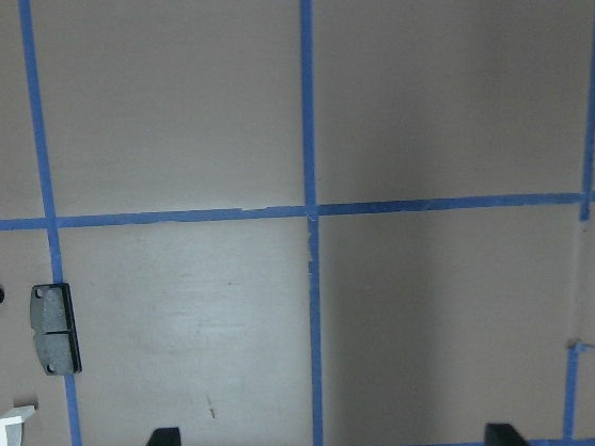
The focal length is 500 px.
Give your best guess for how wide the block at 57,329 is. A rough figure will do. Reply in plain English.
The physical width of the block at 57,329 comes out to 4 cm.
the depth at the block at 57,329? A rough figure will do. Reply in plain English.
Seen from the camera, the block at 57,329 lies at a depth of 46 cm.
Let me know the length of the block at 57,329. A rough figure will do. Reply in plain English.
The real-world length of the block at 57,329 comes to approximately 9 cm.
